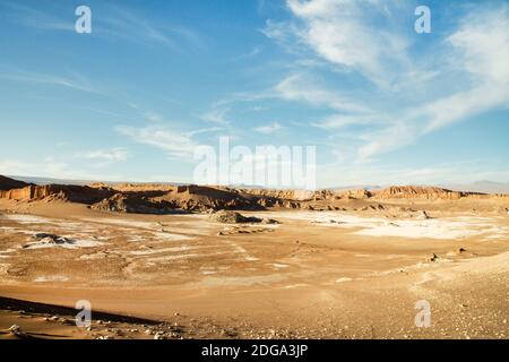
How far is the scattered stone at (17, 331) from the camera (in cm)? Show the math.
Endpoints: (8, 332), (25, 332)
Actual size ≈ 27.1 cm
Size in the image = 25 - 8 = 17 px
Focal length ≈ 430 px
Distance = focal length × actual size / size in the image = 430 × 27.1 / 17 = 685.5 cm
